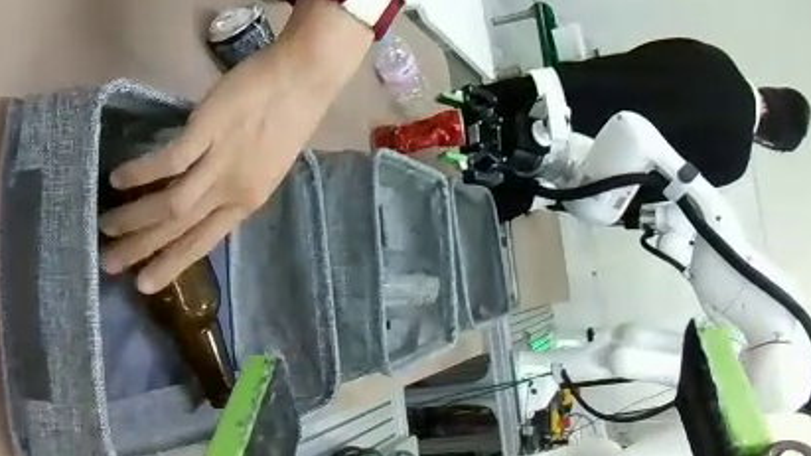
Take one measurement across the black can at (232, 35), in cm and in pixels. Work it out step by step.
Actual size ≈ 5.6 cm
Edge pixels: (211, 50), (264, 16)
Size in pixels = √((264 - 211)² + (50 - 16)²) = 63 px
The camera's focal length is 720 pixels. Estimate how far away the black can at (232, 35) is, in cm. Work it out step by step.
Depth = focal length · actual size / size in pixels = 720 · 5.6 / 63 = 64.0 cm
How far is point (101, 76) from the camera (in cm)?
49.9
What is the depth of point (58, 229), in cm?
37.2
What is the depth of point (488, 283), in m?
1.205
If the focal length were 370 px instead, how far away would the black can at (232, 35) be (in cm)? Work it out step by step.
Depth = focal length · actual size / size in pixels = 370 · 5.6 / 63 = 32.9 cm
